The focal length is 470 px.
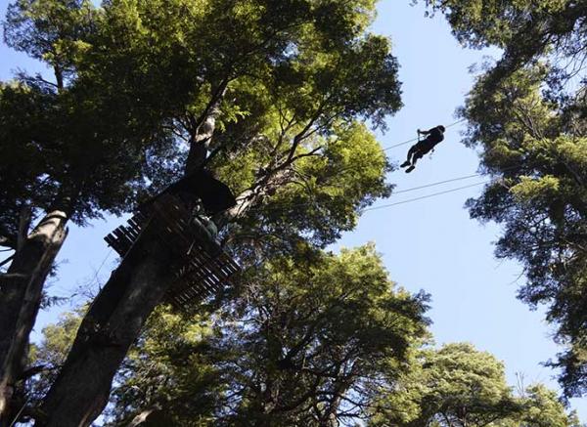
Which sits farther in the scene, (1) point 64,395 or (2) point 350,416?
(2) point 350,416

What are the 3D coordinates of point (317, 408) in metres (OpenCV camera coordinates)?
(0.55, 4.47, 10.80)

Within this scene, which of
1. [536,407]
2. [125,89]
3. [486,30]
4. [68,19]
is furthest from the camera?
[536,407]

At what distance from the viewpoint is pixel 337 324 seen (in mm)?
10102

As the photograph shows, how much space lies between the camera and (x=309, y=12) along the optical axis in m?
7.43

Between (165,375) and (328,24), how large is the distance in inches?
296

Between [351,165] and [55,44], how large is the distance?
603 centimetres

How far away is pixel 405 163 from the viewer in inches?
279

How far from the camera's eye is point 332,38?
26.2 feet

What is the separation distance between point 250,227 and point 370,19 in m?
4.61

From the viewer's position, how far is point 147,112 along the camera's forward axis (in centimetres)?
704

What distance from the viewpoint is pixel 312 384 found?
35.8 feet

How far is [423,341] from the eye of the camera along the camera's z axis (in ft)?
46.4

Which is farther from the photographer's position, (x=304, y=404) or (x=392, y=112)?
(x=304, y=404)

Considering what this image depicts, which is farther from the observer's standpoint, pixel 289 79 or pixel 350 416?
pixel 350 416

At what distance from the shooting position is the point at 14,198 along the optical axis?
8.34 meters

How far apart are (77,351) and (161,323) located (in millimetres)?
5020

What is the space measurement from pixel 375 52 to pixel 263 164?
2996 mm

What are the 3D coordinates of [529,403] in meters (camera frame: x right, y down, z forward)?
(7.50, 6.02, 15.00)

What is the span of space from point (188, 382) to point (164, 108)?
5151 mm

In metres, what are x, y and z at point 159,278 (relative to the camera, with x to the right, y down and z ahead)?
(-1.67, 0.82, 5.90)

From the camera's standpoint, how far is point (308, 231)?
9.38m

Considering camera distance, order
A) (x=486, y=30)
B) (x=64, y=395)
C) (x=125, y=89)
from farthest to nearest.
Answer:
(x=486, y=30), (x=125, y=89), (x=64, y=395)
